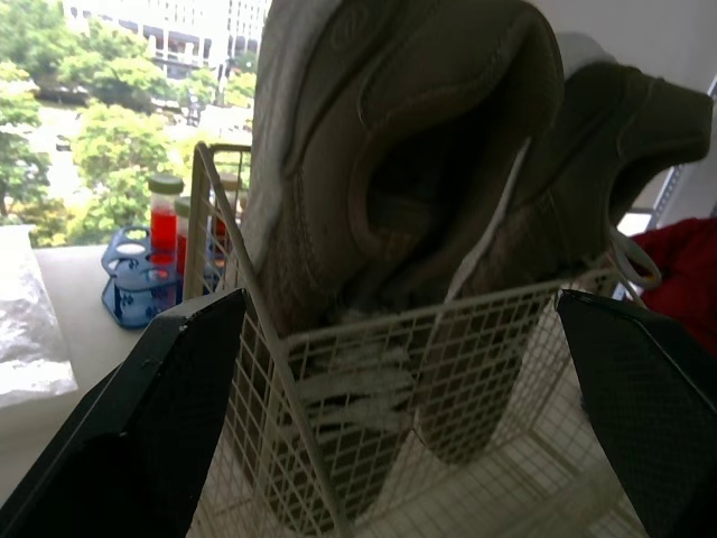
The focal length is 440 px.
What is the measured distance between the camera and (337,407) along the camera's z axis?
185 mm

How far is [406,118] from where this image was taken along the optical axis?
11.5 centimetres

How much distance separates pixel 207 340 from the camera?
7.8 cm

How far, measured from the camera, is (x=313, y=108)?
126 mm

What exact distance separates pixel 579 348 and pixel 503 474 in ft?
1.05

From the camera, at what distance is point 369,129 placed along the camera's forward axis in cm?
11.5

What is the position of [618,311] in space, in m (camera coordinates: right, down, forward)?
(0.047, 0.008, 0.081)

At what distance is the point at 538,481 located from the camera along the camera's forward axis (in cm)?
36.1

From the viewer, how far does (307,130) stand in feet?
0.42

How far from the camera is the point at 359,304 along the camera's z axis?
0.523ft

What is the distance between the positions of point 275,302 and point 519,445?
1.092 ft

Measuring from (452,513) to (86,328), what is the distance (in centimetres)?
36.0

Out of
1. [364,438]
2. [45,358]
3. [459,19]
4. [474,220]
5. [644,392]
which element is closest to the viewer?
[644,392]

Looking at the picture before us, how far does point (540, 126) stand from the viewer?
0.13 metres

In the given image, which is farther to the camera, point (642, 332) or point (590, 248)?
point (590, 248)

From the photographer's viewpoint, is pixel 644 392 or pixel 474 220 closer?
pixel 644 392

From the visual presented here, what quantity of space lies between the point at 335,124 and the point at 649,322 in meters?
0.09

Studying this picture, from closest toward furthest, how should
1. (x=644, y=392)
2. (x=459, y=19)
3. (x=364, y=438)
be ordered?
(x=644, y=392) → (x=459, y=19) → (x=364, y=438)

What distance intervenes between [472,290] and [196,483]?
212 millimetres

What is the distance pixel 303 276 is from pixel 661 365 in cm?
9.9

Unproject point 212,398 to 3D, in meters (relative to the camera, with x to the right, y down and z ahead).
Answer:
(-0.027, 0.023, 0.078)

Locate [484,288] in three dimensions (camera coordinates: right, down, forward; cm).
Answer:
(7.0, 1.3, 25.6)

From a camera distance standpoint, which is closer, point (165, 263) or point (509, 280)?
point (509, 280)
